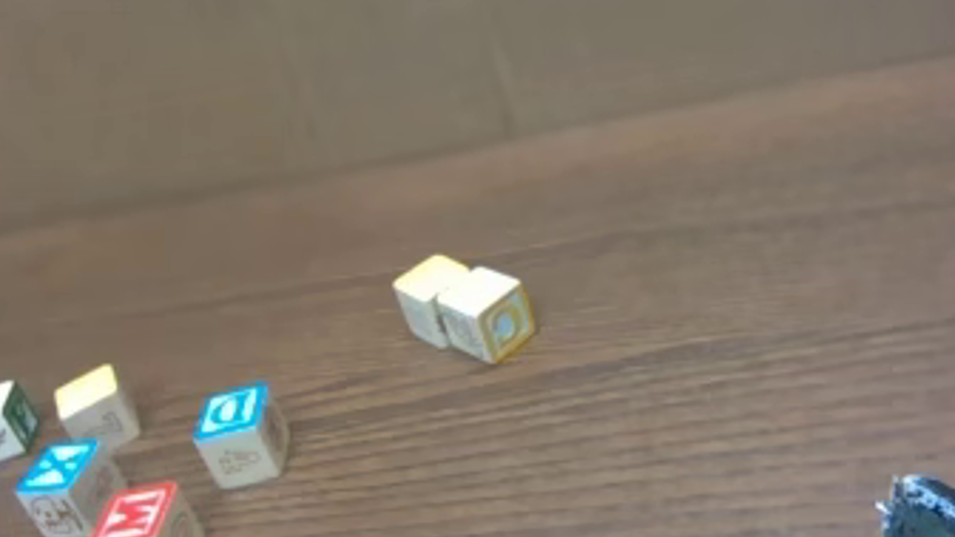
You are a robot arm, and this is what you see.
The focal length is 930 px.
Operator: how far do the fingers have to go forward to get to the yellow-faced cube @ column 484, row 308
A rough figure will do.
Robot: 28 cm
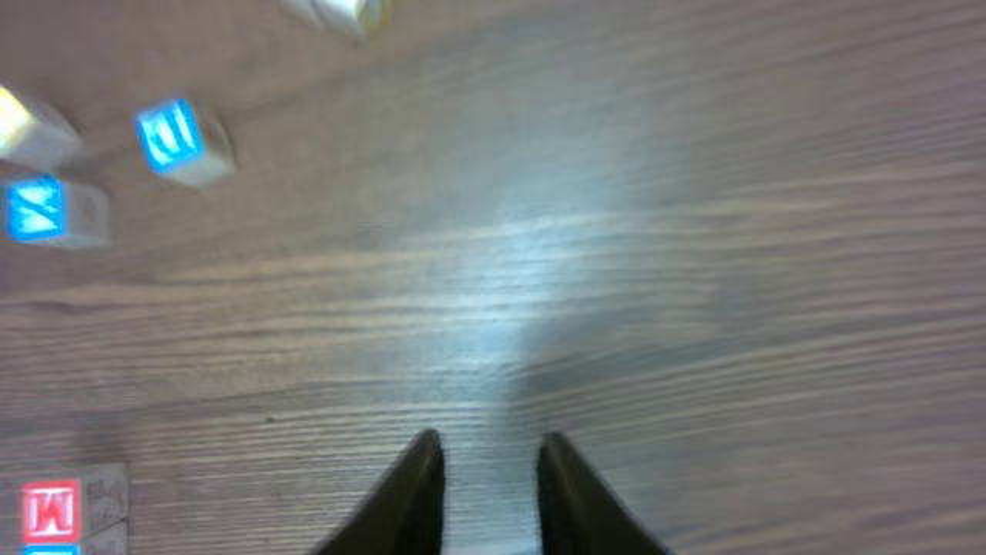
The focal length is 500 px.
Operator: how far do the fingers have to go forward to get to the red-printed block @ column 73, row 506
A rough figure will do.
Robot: 10 cm
